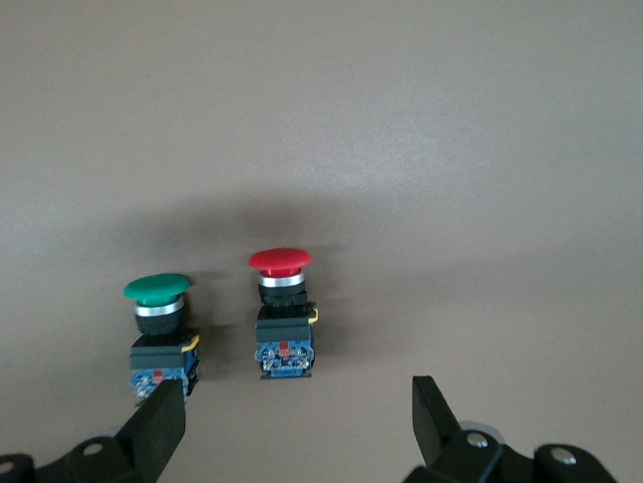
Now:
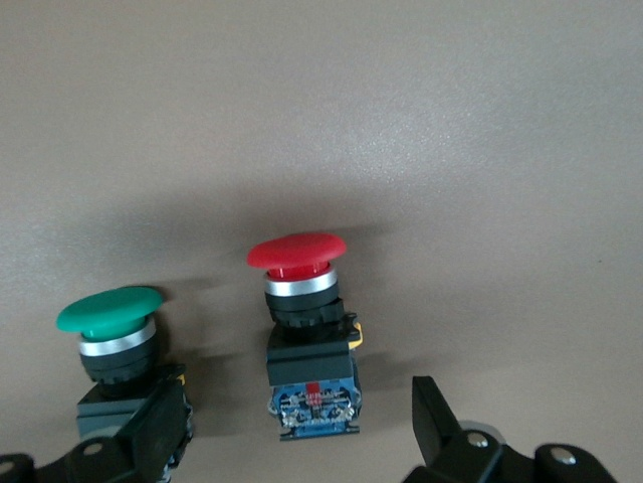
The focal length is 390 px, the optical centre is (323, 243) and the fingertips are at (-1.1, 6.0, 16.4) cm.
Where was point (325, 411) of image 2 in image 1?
[290, 361]
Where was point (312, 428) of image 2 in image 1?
[282, 372]
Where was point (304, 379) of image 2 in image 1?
[279, 340]
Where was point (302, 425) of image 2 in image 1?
[276, 369]
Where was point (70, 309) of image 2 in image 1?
[131, 284]
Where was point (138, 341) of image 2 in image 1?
[172, 310]
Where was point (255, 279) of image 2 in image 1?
[252, 274]
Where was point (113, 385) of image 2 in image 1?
[155, 336]
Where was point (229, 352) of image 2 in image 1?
[230, 323]
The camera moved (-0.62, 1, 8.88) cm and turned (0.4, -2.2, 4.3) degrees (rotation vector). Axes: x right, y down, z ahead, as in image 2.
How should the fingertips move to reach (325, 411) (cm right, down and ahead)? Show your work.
In image 1: (290, 361)
Lens distortion: small
Without the rotation = (290, 361) rotated by (-0.4, 2.2, -4.3) degrees = (314, 365)
Shift in y = 365 - 411 = -46 px
Pixels from centre = 365 - 243 = 122 px
Depth = (focal length * move down - pixels from centre * move ahead) / shift = (390 * 1 - 122 * 8.88) / (-46) = (390 - 1083.36) / (-46) = -693.36 / (-46) = 15.1 cm
Right of the camera = (x - centre x) * depth / focal length = (325 - 323) * 15.1 / 390 = 0.1 cm
Down from the camera = (y - centre y) * depth / focal length = (411 - 243) * 15.1 / 390 = 6.5 cm
Offset = (right, down, depth) - fingertips = (0.1, 6.5, 15.1) - (-1.1, 6.0, 16.4) = (1.2, 0.5, -1.3) cm
Between the fingers? yes
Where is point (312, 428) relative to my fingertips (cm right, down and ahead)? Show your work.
In image 1: (282, 372)
Lens distortion: small
Without the rotation = (282, 372) rotated by (-0.4, 2.2, -4.3) degrees = (307, 377)
Shift in y = 377 - 428 = -51 px
Pixels from centre = 377 - 243 = 134 px
Depth = (focal length * move down - pixels from centre * move ahead) / shift = (390 * 1 - 134 * 8.88) / (-51) = (390 - 1189.92) / (-51) = -799.92 / (-51) = 15.7 cm
Right of the camera = (x - centre x) * depth / focal length = (312 - 323) * 15.7 / 390 = -0.4 cm
Down from the camera = (y - centre y) * depth / focal length = (428 - 243) * 15.7 / 390 = 7.4 cm
Offset = (right, down, depth) - fingertips = (-0.4, 7.4, 15.7) - (-1.1, 6.0, 16.4) = (0.7, 1.4, -0.7) cm
Between the fingers? maybe
